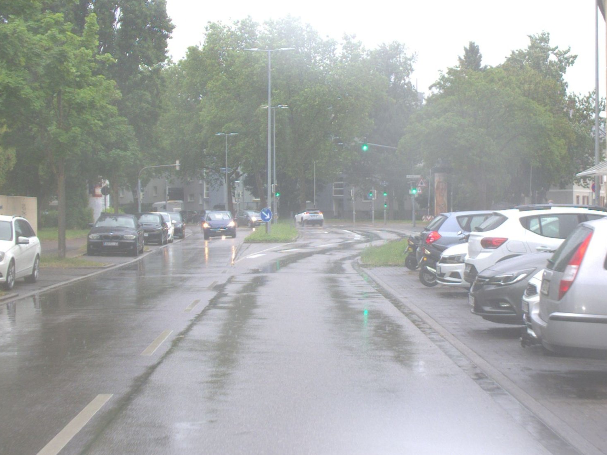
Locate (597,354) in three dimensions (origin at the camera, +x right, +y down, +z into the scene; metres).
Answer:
(2.46, 1.06, 11.81)

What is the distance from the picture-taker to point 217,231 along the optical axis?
74.7 metres

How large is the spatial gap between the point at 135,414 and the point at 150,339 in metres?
5.72

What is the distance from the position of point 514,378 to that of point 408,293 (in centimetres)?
1256

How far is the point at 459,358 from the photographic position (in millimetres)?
14461

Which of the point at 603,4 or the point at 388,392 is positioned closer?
the point at 388,392

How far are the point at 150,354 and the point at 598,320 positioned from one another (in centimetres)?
497

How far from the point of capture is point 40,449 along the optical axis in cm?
894

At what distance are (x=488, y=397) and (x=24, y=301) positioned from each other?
16.9 metres

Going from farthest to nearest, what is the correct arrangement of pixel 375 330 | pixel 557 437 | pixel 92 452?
pixel 375 330 > pixel 557 437 > pixel 92 452

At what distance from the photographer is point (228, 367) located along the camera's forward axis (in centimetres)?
1351

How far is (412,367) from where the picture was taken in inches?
533

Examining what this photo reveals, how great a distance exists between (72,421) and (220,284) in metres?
17.3

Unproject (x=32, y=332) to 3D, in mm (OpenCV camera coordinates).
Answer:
(-5378, 2072, 27936)

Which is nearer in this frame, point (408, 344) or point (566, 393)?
point (566, 393)

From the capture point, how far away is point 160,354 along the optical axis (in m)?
14.5

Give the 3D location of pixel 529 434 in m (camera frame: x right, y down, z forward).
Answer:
(1.55, 1.41, 9.67)

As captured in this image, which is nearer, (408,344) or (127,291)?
(408,344)

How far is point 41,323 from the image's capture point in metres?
28.9

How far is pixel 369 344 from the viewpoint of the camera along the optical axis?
16004 mm

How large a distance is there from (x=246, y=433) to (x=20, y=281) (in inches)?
713

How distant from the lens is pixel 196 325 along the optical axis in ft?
60.1

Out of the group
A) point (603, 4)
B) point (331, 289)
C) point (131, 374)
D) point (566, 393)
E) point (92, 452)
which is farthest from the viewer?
point (603, 4)
